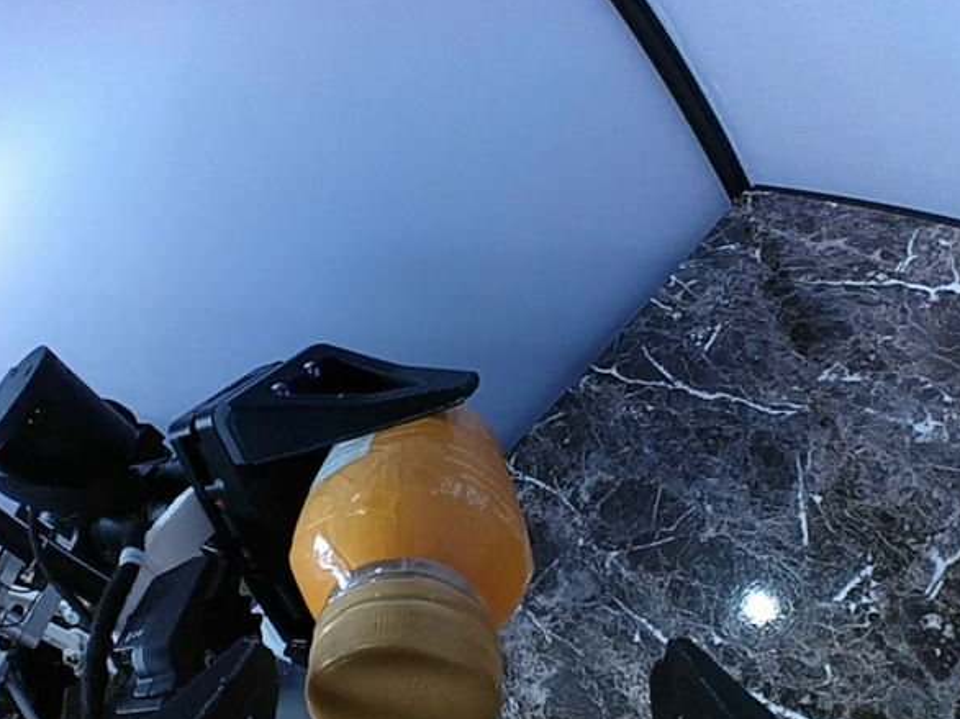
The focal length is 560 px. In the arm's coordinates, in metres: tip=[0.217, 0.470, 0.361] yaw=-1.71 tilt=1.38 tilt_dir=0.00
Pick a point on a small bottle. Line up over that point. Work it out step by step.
Small bottle: at (412, 549)
Where the gripper would land: (466, 672)
Offset right in the picture ≈ -0.013 m
Offset up in the picture ≈ 0.032 m
Picture right, in the arm's axes = (cos(yaw), sin(yaw)) = (cos(-1.71), sin(-1.71)) = (-0.139, -0.990)
Picture up, in the arm's axes = (-sin(yaw), cos(yaw)) = (0.990, -0.139)
Move = offset right × picture right + offset up × picture up = -0.013 × (-0.139, -0.990) + 0.032 × (0.990, -0.139) = (0.033, 0.008) m
New position = tip + move = (0.217, 0.470) + (0.033, 0.008) = (0.250, 0.478) m
Distance to move = √(0.033² + 0.008²) = 0.034 m
Already lined up (within 0.02 m)? 0.034 ≥ 0.02, so no
